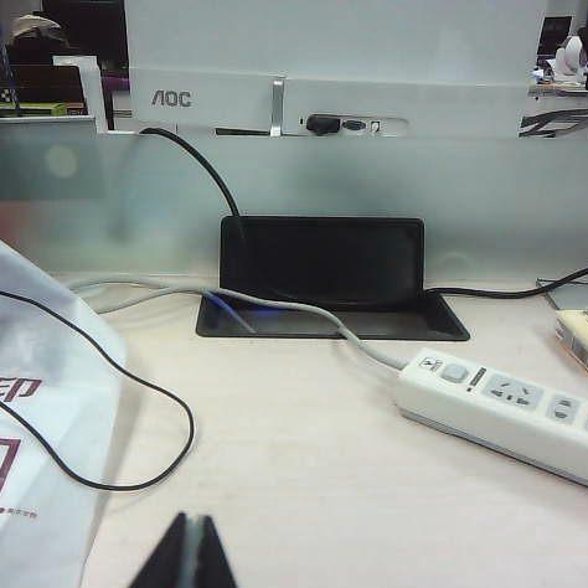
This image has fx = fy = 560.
**Question:** How far should I advance the hand so its fingertips are level with the grey button @ [454, 372]? Use a full sentence.
**Answer:** The remaining forward travel before the fingers are even with the grey button @ [454, 372] is 10.9 inches.

**Question:** The power strip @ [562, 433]: nearer than 20 inches to the end effector's fingertips? Answer yes or no.
**Answer:** Yes.

**Question:** The gripper must shift which way to line up with the grey button @ [454, 372], left or right? Use a full sentence.
**Answer:** From the hand's current position, the grey button @ [454, 372] is to the right.

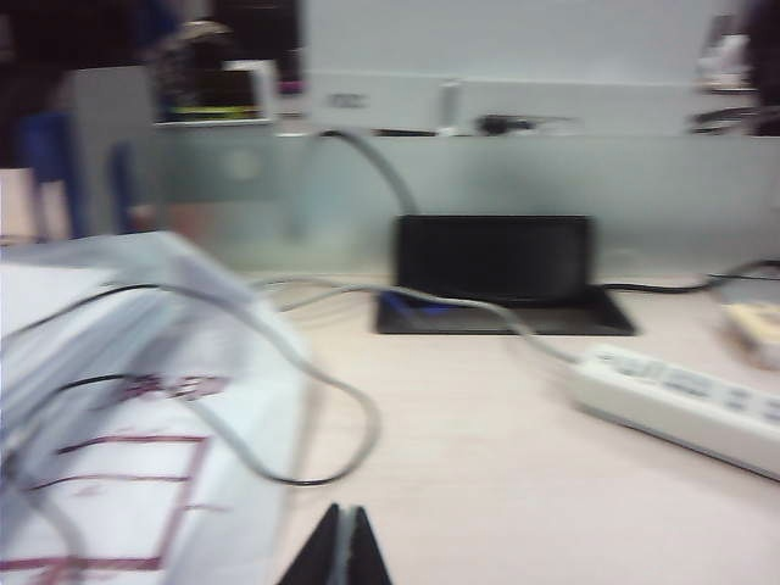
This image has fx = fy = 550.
**Question:** How far should I advance the hand so its fingertips are level with the power strip @ [726, 421]? Use a full sentence.
**Answer:** The remaining forward travel before the fingers are even with the power strip @ [726, 421] is 8.5 inches.

**Question:** The gripper must shift which way to line up with the power strip @ [726, 421], left or right? Use a full sentence.
**Answer:** From the hand's current position, the power strip @ [726, 421] is to the right.

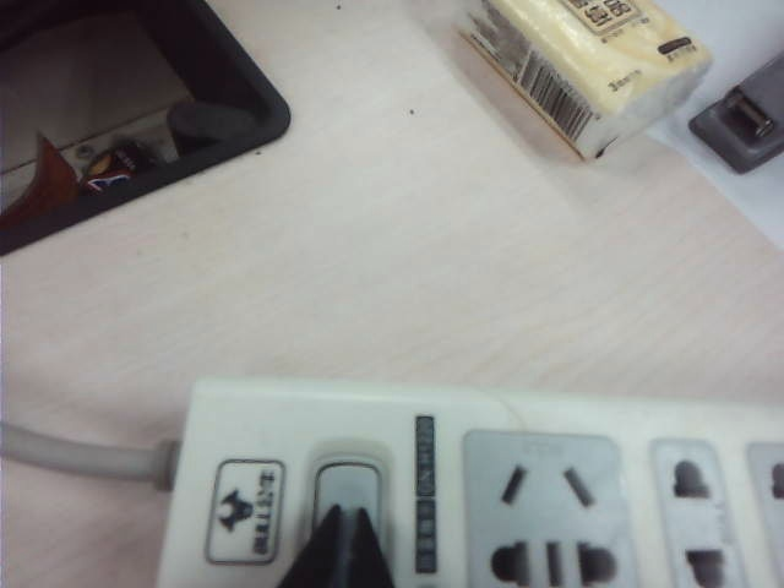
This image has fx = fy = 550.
**Question:** How far should I advance the hand so its fingertips are level with the power strip? Use a full sentence.
**Answer:** The remaining forward travel before the fingers are even with the power strip is 0.6 inches.

**Question:** The gripper must shift which way to line up with the power strip, left or right? Use a full sentence.
**Answer:** From the hand's current position, the power strip is to the right.

